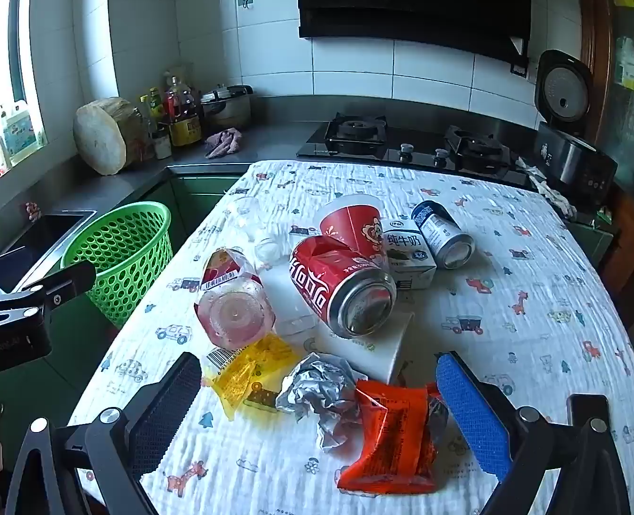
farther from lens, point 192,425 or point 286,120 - point 286,120
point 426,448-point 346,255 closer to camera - point 426,448
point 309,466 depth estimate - 20.7 centimetres
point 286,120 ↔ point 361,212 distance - 102.5 centimetres
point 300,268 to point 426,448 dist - 19.4 centimetres
